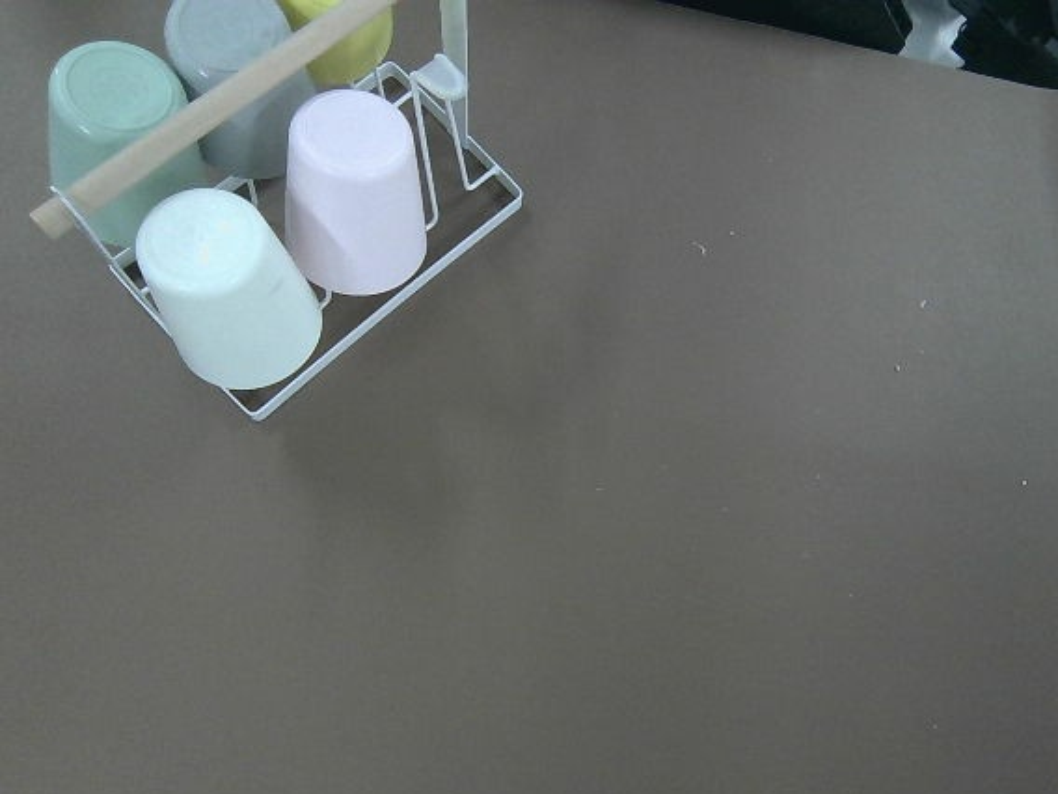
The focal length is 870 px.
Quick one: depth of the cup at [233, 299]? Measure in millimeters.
395
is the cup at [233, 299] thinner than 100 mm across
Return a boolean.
True
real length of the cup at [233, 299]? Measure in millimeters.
102
